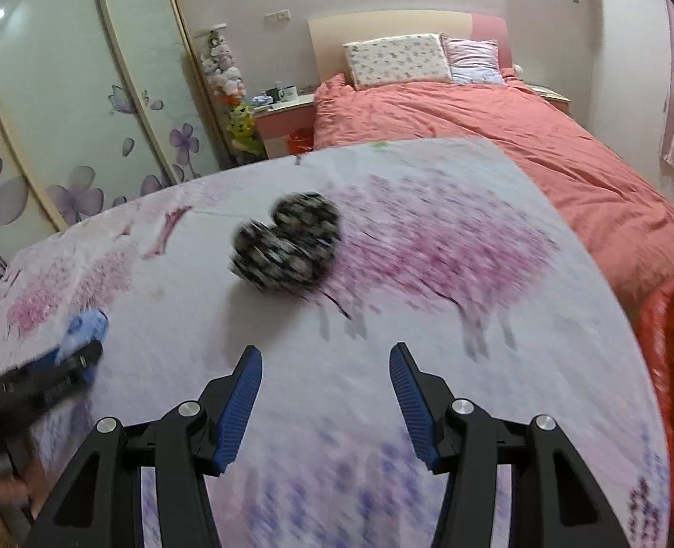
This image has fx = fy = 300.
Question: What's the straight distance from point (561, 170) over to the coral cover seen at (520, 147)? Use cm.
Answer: 18.9 centimeters

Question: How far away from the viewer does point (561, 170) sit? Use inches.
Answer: 29.0 inches

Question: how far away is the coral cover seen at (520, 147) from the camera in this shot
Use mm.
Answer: 863 millimeters

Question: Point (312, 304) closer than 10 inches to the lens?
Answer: yes

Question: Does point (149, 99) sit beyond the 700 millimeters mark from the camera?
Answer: yes

